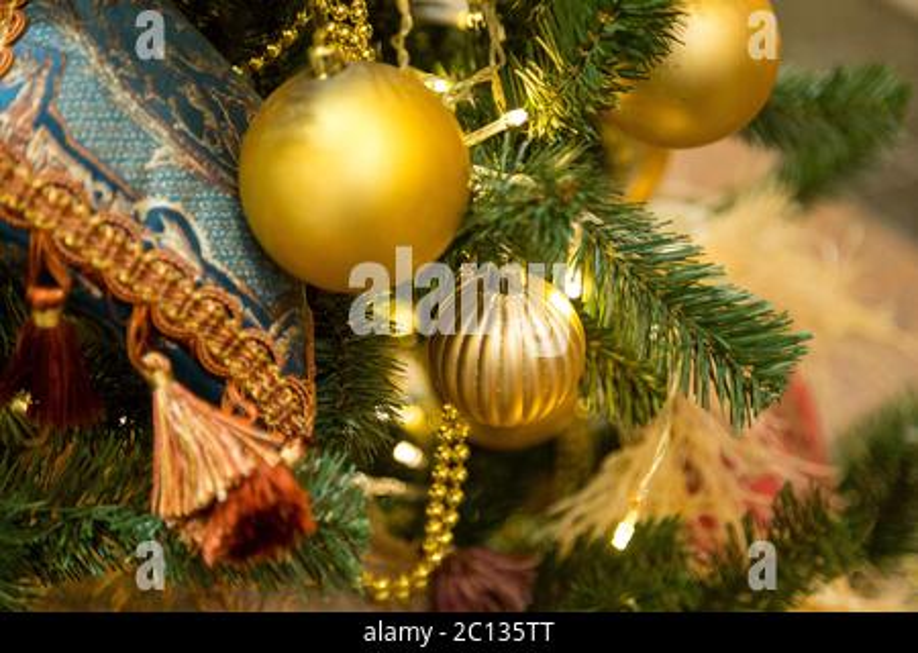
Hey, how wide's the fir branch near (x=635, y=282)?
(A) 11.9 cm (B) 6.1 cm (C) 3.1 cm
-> (B)
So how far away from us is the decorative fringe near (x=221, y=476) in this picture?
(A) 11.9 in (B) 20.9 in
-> (B)
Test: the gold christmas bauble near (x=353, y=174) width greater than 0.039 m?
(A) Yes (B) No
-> (A)
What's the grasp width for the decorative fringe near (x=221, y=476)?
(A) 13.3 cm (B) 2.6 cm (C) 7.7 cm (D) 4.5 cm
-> (D)
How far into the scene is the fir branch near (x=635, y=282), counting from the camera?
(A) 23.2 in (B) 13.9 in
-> (A)
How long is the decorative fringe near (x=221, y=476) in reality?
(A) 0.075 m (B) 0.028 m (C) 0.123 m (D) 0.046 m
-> (A)
